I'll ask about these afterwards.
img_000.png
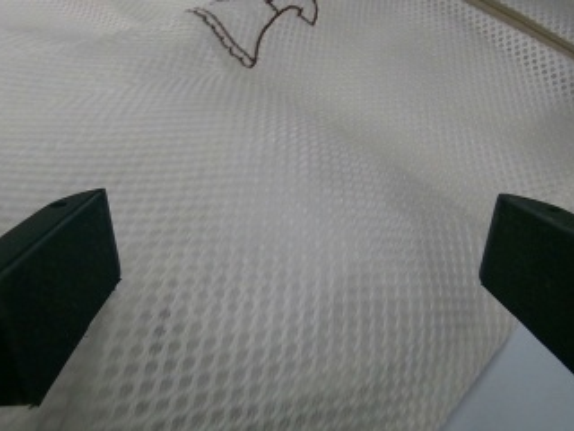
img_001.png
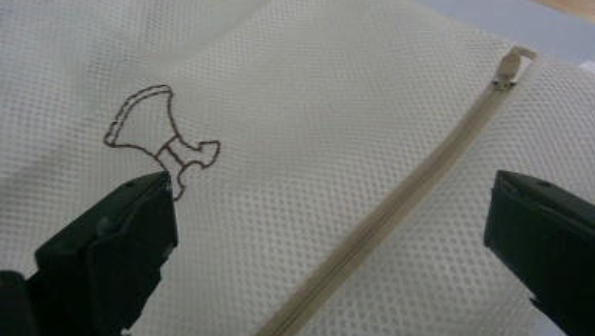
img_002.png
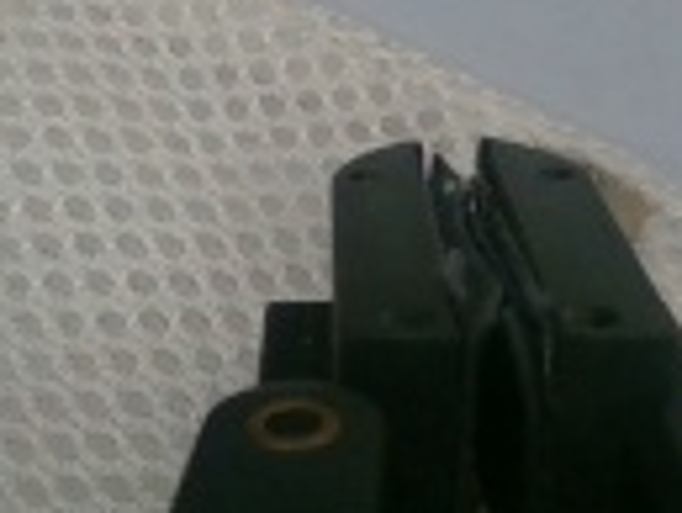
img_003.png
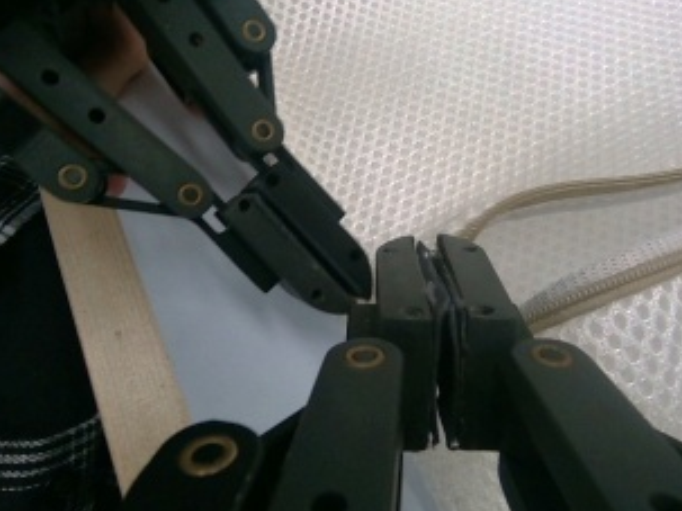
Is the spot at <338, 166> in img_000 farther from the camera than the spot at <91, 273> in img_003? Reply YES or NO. NO
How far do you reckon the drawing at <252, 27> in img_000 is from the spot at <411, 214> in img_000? 136 millimetres
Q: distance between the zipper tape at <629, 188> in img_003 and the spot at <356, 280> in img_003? 83 millimetres
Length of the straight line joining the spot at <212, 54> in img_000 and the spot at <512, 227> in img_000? 156 millimetres
